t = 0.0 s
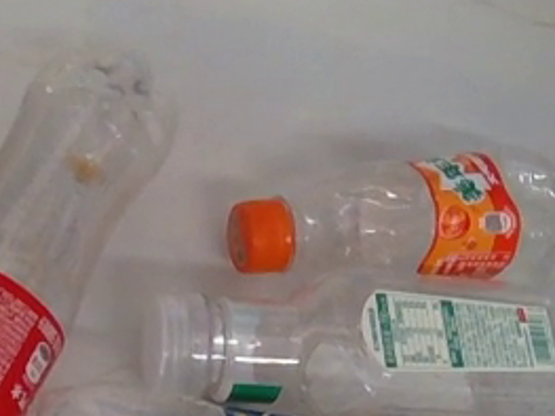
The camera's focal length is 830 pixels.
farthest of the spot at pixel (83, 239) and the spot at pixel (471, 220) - the spot at pixel (471, 220)
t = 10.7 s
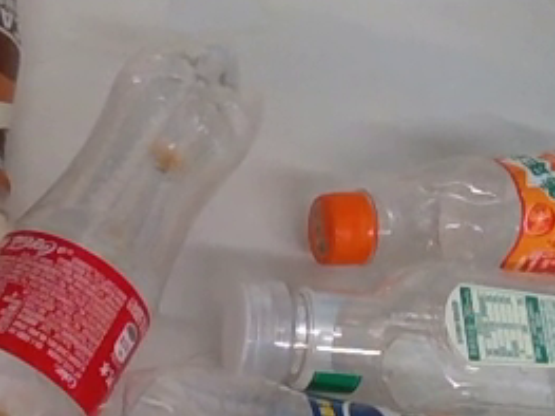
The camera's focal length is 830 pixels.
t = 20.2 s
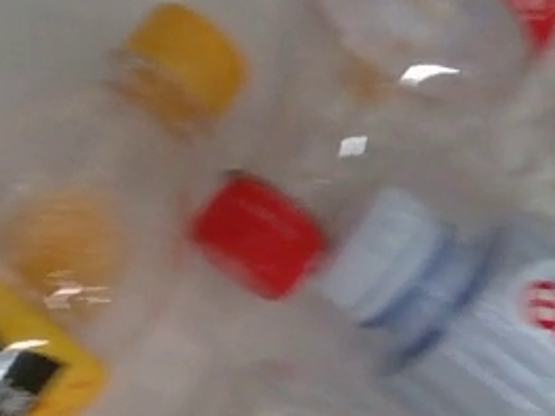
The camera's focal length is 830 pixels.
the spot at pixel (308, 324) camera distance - 0.236 meters
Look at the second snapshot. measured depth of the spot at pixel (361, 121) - 0.424 meters
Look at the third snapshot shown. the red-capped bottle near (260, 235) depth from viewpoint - 0.199 meters
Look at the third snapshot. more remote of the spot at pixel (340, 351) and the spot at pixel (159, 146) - the spot at pixel (340, 351)
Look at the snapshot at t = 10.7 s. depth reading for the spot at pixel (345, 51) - 0.445 meters
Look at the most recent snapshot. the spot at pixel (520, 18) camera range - 0.207 meters
